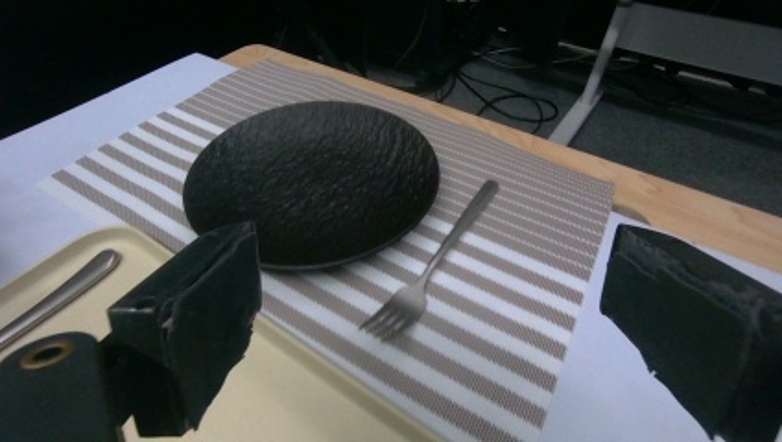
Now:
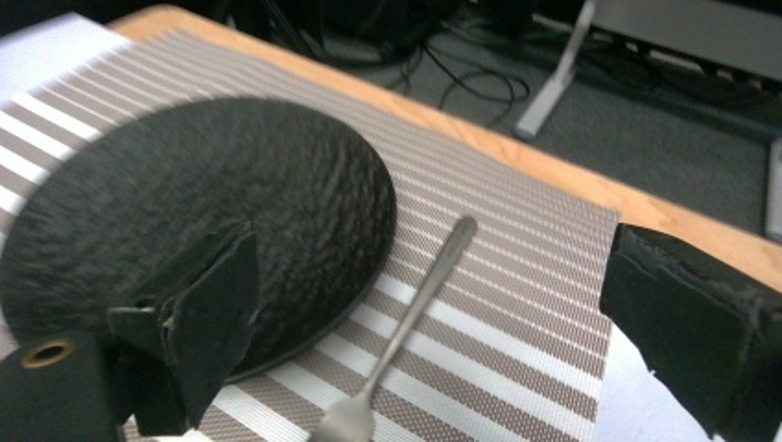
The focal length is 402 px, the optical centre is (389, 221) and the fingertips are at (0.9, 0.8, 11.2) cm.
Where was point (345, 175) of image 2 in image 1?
[402, 152]
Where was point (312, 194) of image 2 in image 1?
[378, 164]
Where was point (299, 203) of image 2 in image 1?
[369, 170]
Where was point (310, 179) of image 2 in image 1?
[376, 155]
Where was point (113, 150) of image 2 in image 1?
[237, 137]
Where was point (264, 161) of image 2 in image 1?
[342, 144]
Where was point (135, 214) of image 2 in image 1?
[259, 178]
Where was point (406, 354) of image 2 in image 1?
[447, 263]
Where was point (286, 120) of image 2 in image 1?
[356, 117]
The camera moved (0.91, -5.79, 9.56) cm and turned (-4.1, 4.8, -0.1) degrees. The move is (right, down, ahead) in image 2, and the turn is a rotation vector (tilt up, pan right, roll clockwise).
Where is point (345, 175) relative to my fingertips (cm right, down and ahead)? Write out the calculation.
In image 1: (402, 152)
Lens distortion: small
Corrected for the turn = (402, 152) rotated by (4.1, -4.8, 0.1) degrees = (368, 122)
Disparity in y = 122 - 175 = -53 px
Pixels from centre = 122 - 221 = -99 px
Depth = (focal length · move down - pixels from centre · move ahead) / disparity = (402 · (-5.79) - (-99) · 9.56) / (-53) = (-2327.58 - (-946.44)) / (-53) = -1381.14 / (-53) = 26.1 cm
Right of the camera = (x - centre x) · depth / focal length = (345 - 389) · 26.1 / 402 = -2.9 cm
Down from the camera = (y - centre y) · depth / focal length = (175 - 221) · 26.1 / 402 = -3.0 cm
Offset = (right, down, depth) - fingertips = (-2.9, -3.0, 26.1) - (0.9, 0.8, 11.2) = (-3.8, -3.8, 14.9) cm
Would closing now pinch that exact spot? no
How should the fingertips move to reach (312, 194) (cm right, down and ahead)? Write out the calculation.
In image 1: (378, 164)
Lens distortion: small
Corrected for the turn = (378, 164) rotated by (4.1, -4.8, 0.1) degrees = (344, 134)
Disparity in y = 134 - 194 = -60 px
Pixels from centre = 134 - 221 = -87 px
Depth = (focal length · move down - pixels from centre · move ahead) / disparity = (402 · (-5.79) - (-87) · 9.56) / (-60) = (-2327.58 - (-831.72)) / (-60) = -1495.86 / (-60) = 24.9 cm
Right of the camera = (x - centre x) · depth / focal length = (312 - 389) · 24.9 / 402 = -4.8 cm
Down from the camera = (y - centre y) · depth / focal length = (194 - 221) · 24.9 / 402 = -1.7 cm
Offset = (right, down, depth) - fingertips = (-4.8, -1.7, 24.9) - (0.9, 0.8, 11.2) = (-5.7, -2.5, 13.7) cm
Would closing now pinch that exact spot? no
